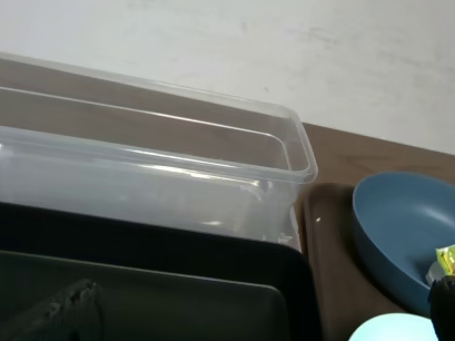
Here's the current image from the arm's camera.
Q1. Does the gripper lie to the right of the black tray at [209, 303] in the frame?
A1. yes

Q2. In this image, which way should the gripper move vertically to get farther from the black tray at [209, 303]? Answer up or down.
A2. up

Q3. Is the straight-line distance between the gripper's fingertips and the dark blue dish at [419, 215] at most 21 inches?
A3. yes

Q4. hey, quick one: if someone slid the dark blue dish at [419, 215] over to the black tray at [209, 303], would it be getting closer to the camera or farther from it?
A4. closer

